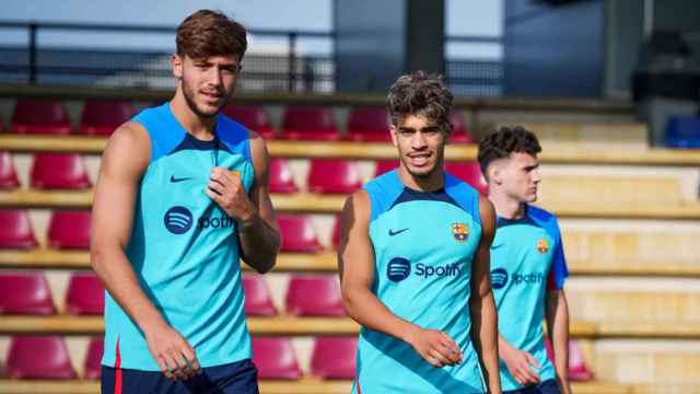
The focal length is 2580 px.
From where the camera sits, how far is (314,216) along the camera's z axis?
17797 mm

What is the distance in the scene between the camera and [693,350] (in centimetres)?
1662

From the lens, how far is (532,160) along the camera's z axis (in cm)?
1045

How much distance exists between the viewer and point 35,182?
18172mm

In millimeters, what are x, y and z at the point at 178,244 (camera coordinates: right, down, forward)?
(-465, 129, 7000)

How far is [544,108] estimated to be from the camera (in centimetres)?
2258

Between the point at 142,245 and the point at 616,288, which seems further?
the point at 616,288

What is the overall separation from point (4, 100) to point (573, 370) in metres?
7.15

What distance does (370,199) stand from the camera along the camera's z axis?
305 inches

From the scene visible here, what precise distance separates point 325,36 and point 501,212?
16944 millimetres

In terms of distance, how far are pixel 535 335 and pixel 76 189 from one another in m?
8.33

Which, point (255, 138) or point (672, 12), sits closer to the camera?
point (255, 138)

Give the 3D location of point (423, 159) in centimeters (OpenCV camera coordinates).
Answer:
(22, -11, 762)

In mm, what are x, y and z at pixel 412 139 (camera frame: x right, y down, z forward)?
(185, -169, 7574)

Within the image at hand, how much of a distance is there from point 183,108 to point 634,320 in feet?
33.2

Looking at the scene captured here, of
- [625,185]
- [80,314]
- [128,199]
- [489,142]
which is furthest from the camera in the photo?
[625,185]

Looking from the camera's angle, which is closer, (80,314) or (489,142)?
(489,142)

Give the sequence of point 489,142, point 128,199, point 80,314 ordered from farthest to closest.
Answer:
point 80,314 → point 489,142 → point 128,199

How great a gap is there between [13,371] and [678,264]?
4.95 meters

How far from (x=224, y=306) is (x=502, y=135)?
350 cm

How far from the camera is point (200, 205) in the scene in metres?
7.04

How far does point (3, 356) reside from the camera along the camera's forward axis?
50.8 ft

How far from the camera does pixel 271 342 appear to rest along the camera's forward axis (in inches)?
609
